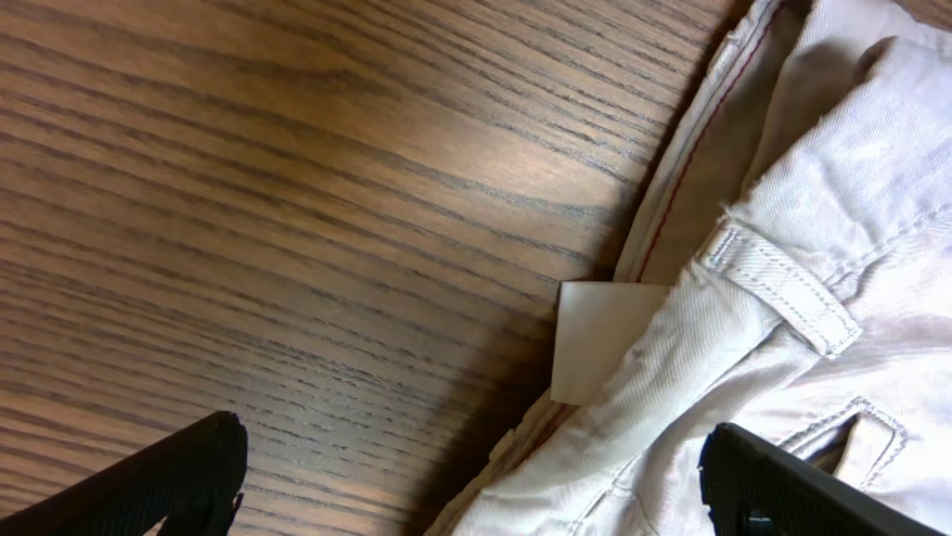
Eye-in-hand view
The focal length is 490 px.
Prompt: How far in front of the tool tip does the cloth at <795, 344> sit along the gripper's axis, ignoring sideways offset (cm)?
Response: 3.6 cm

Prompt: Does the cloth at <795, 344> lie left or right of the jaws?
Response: right

